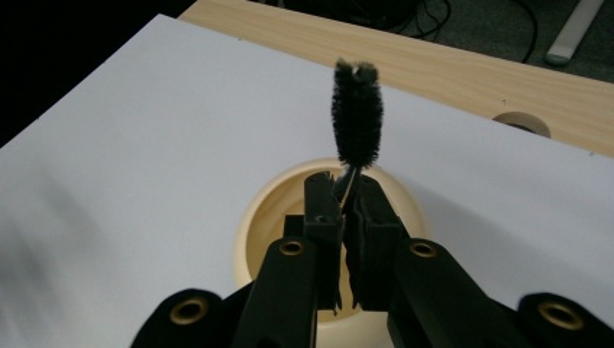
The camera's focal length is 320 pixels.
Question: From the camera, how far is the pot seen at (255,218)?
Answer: 16.8cm

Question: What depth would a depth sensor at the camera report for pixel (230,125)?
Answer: 34.5cm

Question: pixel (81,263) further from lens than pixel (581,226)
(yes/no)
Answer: yes

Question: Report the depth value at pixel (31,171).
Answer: 40.4cm

